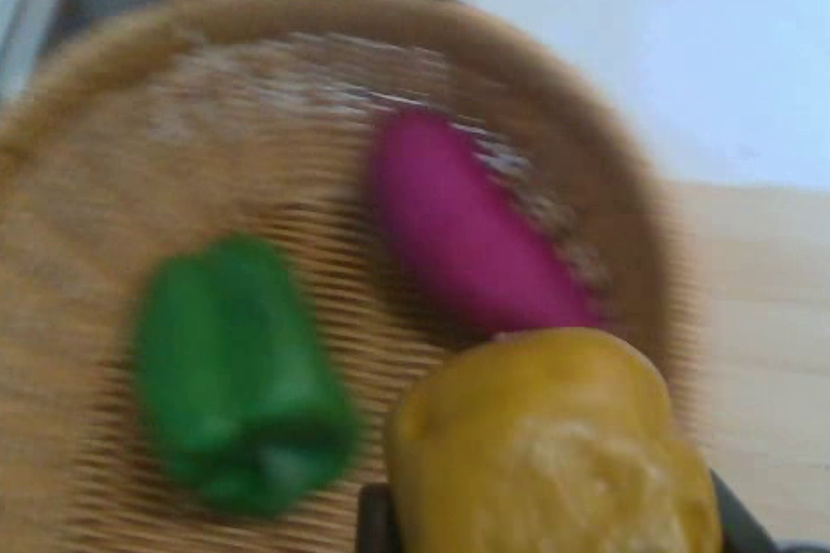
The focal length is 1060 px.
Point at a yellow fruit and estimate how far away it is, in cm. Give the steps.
Location: (557, 523)
Opposite edges: (401, 533), (716, 501)
Apparent size = sqrt((716 - 401)^2 + (533 - 501)^2) = 317 px
True size ≈ 4.5 cm
Distance = focal length * true size / apparent size = 1060 * 4.5 / 317 = 15.0 cm
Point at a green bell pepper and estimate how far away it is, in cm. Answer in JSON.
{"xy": [239, 373], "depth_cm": 32.8}
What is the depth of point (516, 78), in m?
0.362
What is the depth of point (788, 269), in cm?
37.5
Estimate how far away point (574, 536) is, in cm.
14.5
